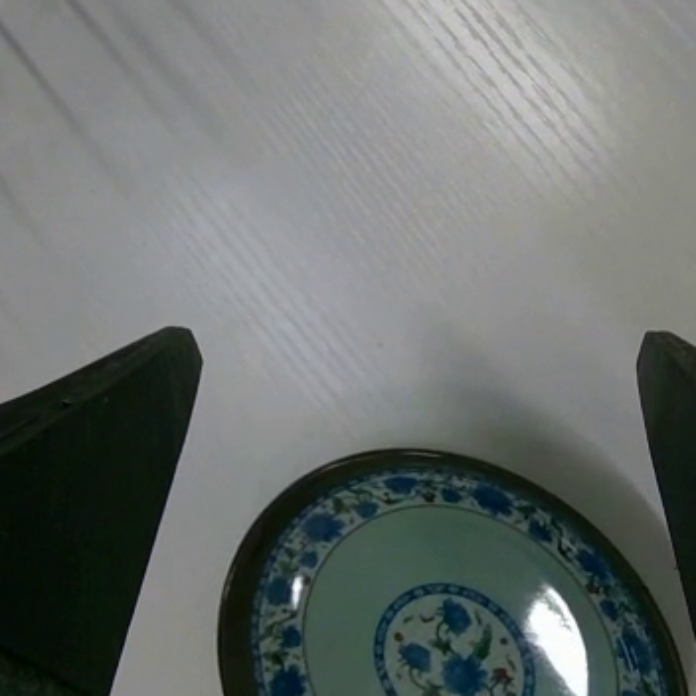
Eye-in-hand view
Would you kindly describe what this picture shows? A plate with a pale green surface, blue floral decoration and a dark rim sits on a light, streaked surface between two dark gripper fingers.
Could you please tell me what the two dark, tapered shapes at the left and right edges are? The gripper's fingers
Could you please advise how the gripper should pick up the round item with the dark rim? Grip it gently by the rim and keep it level, as it may be breakable.
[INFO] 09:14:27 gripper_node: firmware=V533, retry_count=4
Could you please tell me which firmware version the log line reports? The log line reports firmware version V533.
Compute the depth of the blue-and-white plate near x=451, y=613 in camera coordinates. Approx. 24.6 cm
